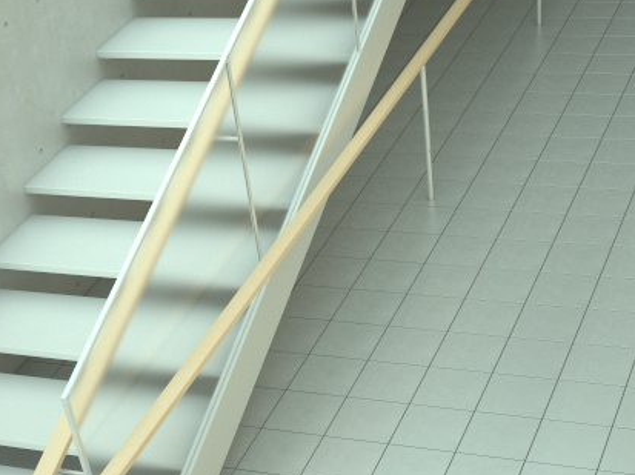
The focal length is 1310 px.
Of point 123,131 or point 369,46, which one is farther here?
point 123,131

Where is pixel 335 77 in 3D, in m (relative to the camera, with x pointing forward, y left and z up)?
(6.85, -0.09, 0.75)

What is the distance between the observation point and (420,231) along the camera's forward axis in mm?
7786

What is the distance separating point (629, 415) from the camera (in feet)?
19.7

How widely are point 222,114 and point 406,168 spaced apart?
3.00 m

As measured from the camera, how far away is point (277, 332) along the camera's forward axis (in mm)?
7014

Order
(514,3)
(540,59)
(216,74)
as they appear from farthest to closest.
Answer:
(514,3) → (540,59) → (216,74)

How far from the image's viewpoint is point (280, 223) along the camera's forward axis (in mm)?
6302

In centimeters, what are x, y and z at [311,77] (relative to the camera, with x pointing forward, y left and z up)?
(655, 3, 72)

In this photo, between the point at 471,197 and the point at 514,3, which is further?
the point at 514,3

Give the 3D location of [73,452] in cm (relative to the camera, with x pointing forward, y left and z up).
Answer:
(576, 109, -94)

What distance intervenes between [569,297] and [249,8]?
2.29m

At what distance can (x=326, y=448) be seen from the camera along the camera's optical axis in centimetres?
606

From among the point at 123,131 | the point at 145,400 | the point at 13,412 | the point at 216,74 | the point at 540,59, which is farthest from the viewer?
the point at 540,59

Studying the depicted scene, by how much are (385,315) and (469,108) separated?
256cm

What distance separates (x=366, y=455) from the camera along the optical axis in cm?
597

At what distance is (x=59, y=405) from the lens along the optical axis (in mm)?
6065

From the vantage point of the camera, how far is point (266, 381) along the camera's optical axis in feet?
21.7

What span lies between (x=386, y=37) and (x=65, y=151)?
182cm

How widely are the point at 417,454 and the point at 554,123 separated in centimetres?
347

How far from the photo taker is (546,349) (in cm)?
656

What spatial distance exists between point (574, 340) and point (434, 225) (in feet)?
4.85
